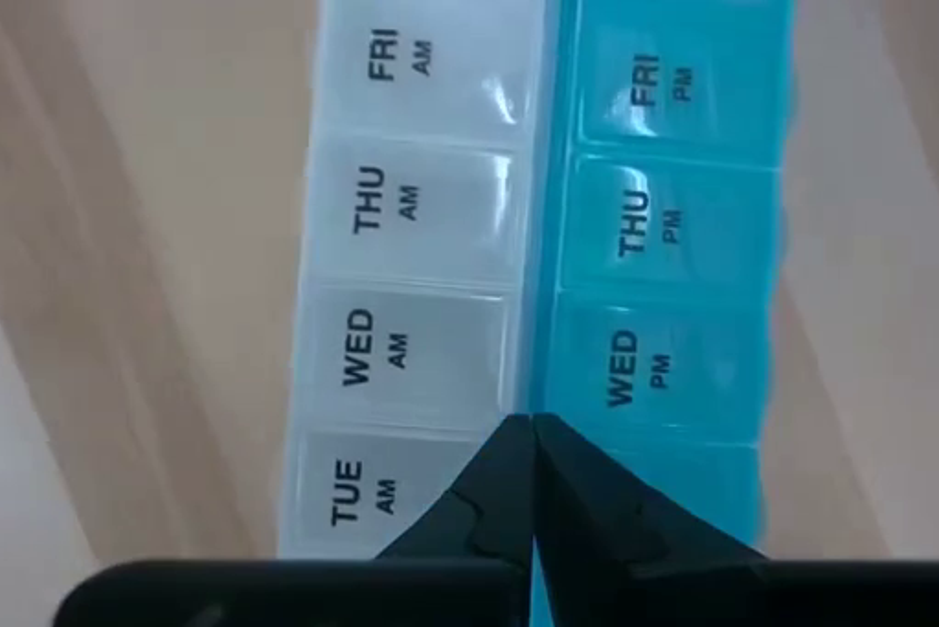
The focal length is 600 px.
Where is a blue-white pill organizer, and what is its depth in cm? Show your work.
Position in the image: (541, 238)
Endpoints: (302, 265), (771, 291)
Span in pixels = √((771 − 302)² + (291 − 265)²) = 470 px
True span ≈ 8.9 cm
Distance = focal length × true span / span in pixels = 600 × 8.9 / 470 = 11.4 cm
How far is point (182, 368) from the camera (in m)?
0.121
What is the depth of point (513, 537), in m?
0.062
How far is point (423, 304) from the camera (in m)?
0.113
